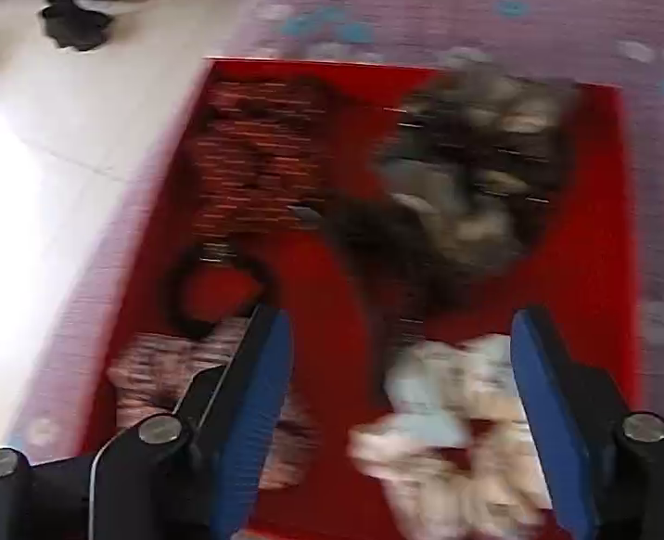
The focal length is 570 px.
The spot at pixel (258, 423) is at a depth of 10.0 cm.
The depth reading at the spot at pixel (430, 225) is 24.3 cm.
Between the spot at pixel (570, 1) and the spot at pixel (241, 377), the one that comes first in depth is the spot at pixel (241, 377).
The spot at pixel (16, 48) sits 175.0 cm from the camera.
